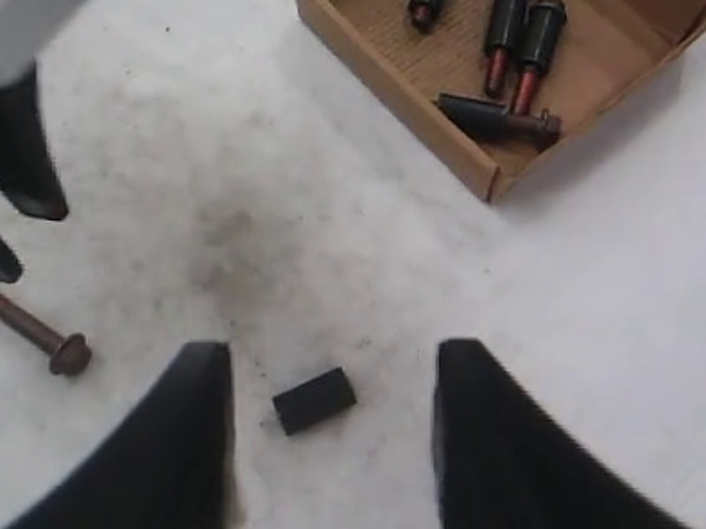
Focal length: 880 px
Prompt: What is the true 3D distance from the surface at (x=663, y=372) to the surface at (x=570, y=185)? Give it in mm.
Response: about 97 mm

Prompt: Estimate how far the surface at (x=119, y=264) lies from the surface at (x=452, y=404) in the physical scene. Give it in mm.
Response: about 342 mm

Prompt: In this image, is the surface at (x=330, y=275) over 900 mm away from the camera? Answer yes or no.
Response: no

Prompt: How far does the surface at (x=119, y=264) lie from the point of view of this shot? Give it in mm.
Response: about 425 mm

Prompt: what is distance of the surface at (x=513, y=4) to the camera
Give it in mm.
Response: about 453 mm

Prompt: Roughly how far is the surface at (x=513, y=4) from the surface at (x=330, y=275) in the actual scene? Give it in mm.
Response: about 174 mm

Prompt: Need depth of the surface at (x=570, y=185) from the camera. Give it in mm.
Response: about 439 mm

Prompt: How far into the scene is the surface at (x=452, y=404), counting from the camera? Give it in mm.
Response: about 107 mm

